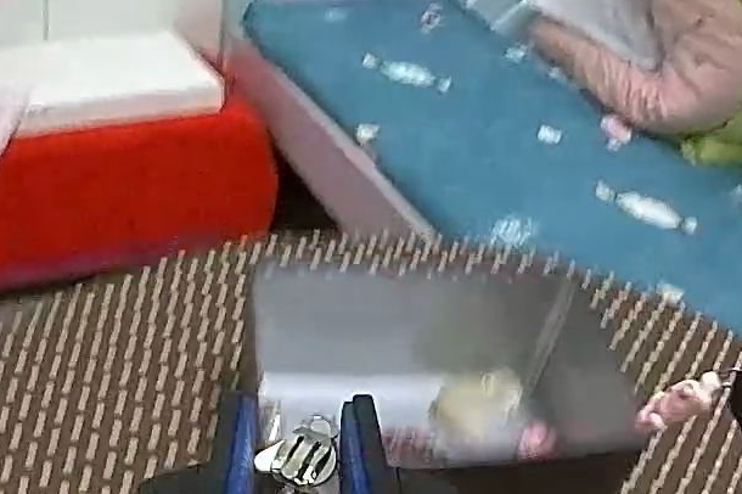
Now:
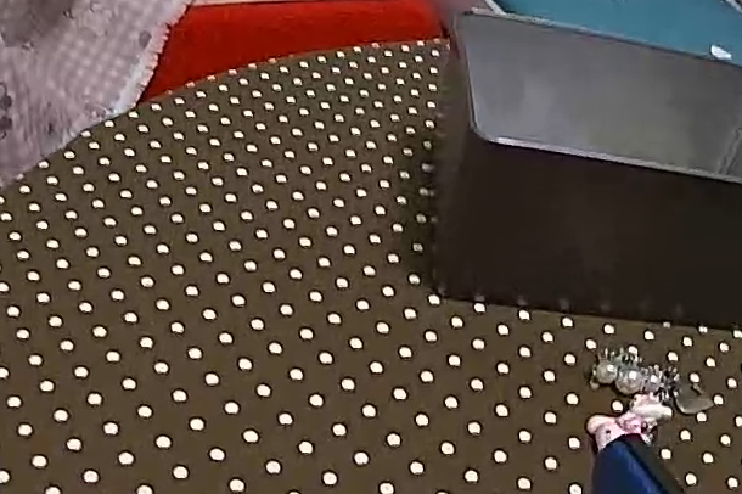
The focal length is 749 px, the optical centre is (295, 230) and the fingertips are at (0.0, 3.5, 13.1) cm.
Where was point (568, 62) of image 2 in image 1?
[362, 310]
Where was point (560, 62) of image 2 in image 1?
[354, 312]
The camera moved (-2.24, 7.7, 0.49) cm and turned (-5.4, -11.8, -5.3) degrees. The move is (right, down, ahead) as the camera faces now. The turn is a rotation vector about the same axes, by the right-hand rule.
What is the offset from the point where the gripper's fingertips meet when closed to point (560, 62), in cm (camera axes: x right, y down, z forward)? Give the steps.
Match in image 1: (354, 312)
Lens distortion: significant, but it mostly cancels in the depth
With the camera's turn undone = (354, 312) rotated by (5.4, 11.8, 5.3) degrees = (508, 255)
Shift in y = 255 − 62 = 193 px
Pixels from centre = 255 − 230 = 25 px
Depth = (focal length × move down − pixels from centre × move ahead) / shift = (749 × 7.7 − 25 × 0.49) / 193 = (5767.3 − 12.25) / 193 = 5755.05 / 193 = 29.8 cm
Right of the camera ≈ 11.2 cm
Down from the camera ≈ -7.1 cm
From the fingertips = (right, down, depth) − fingertips = (11.2, -7.1, 29.8) − (0.0, 3.5, 13.1) = (11.2, -10.6, 16.7) cm
Between the fingers? no
